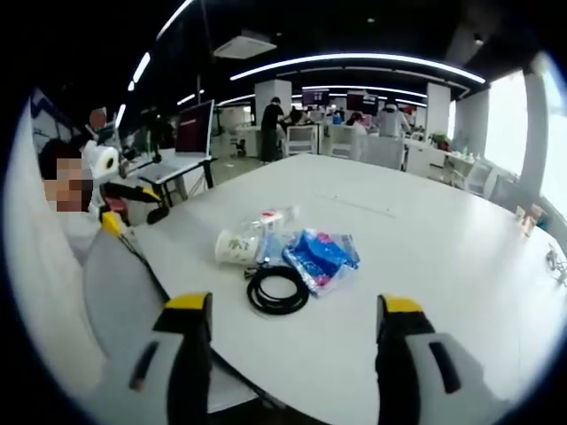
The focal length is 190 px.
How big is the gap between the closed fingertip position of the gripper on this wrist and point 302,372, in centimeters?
18.0

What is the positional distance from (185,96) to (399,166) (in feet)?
19.04

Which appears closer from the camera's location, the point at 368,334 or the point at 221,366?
the point at 221,366

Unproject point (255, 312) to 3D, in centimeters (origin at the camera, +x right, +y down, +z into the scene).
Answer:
(-6.3, 17.0, 28.6)

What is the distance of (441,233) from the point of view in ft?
1.45

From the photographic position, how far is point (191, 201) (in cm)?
68.2

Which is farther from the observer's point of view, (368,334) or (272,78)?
(272,78)

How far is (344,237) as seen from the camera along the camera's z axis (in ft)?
1.42

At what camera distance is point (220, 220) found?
54.8 cm

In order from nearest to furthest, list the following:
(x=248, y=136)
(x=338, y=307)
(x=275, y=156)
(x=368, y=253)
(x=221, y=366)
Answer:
(x=221, y=366)
(x=338, y=307)
(x=368, y=253)
(x=275, y=156)
(x=248, y=136)

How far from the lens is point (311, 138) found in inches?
114.50

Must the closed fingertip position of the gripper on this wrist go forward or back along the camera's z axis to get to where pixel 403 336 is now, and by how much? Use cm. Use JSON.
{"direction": "back", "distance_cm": 7.0}

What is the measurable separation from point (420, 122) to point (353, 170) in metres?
5.37

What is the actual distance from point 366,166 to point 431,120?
4.99 metres

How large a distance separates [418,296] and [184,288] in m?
0.48

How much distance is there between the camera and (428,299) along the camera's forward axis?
0.878 feet

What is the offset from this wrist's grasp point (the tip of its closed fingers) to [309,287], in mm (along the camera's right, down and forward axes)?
(22, 80, 201)

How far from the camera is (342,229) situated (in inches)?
19.30

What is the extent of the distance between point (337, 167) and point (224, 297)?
2.910 ft

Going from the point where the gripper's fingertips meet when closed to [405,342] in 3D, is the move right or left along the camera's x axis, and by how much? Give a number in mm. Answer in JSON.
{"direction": "right", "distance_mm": 37}

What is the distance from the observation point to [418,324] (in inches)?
2.50

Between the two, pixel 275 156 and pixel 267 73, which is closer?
pixel 275 156

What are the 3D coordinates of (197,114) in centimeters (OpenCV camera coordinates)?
(-41.9, -44.7, 65.7)

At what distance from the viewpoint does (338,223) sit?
1.703 ft

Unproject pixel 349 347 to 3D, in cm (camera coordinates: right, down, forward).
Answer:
(8.9, 20.4, 22.2)

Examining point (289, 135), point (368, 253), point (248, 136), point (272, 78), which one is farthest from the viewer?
point (272, 78)

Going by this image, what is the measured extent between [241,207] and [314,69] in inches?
225.40
